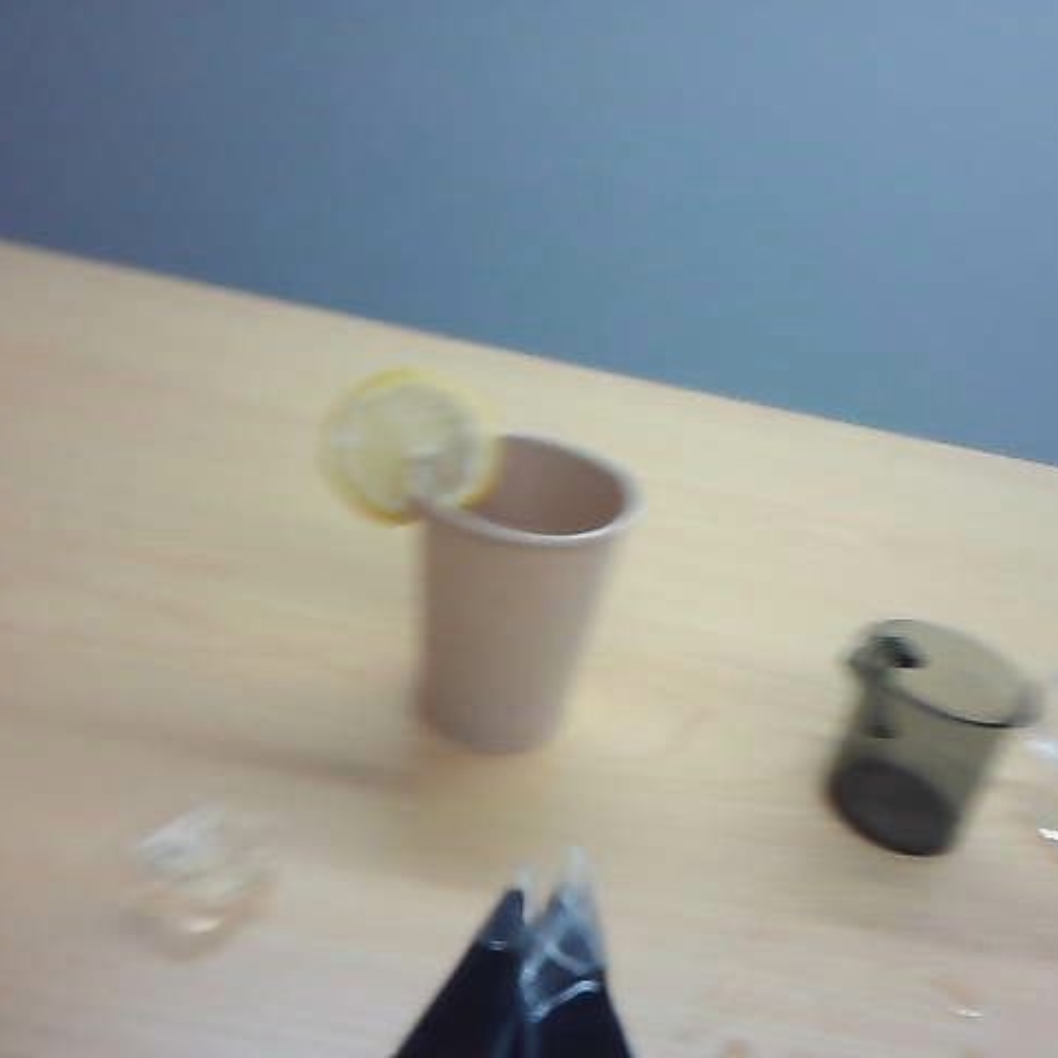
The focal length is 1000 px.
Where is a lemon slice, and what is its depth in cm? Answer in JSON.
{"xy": [406, 446], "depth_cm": 31.5}
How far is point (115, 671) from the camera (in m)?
0.34
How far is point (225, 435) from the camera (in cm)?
51.0
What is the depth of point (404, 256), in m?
0.70
